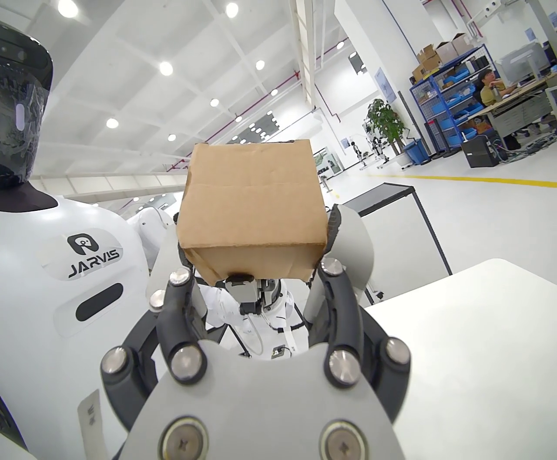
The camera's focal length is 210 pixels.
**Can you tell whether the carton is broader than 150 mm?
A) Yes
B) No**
B) No

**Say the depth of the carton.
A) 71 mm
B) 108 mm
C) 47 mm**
B) 108 mm

